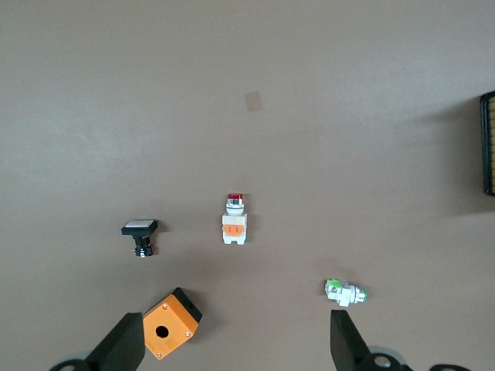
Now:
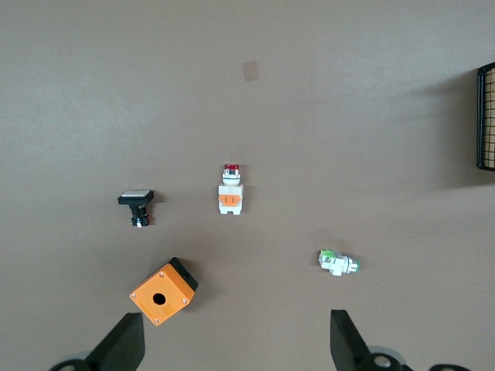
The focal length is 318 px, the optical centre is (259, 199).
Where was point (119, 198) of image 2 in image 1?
[123, 229]
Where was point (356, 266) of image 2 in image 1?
[364, 296]
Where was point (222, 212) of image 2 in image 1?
[226, 242]
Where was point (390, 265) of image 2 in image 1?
[399, 294]
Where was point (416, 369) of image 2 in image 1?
on the gripper
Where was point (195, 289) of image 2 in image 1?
[199, 320]
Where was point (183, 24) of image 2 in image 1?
[187, 57]
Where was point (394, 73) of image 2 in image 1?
[397, 102]
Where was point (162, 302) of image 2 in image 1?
[165, 335]
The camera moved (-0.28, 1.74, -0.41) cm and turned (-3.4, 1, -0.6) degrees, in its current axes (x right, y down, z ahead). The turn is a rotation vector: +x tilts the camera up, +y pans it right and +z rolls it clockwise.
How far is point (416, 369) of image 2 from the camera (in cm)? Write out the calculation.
In image 1: it moves with the camera, so can't triangulate
Estimated depth ≈ 59.7 cm
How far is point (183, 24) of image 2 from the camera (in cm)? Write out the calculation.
In image 1: (187, 57)
Lens distortion: small
With the camera's turn undone = (187, 57) rotated by (3.4, -1, 0.6) degrees = (181, 32)
Shift in y = 32 − 24 = 8 px, too small to triangulate
Estimated depth ≈ 49.2 cm
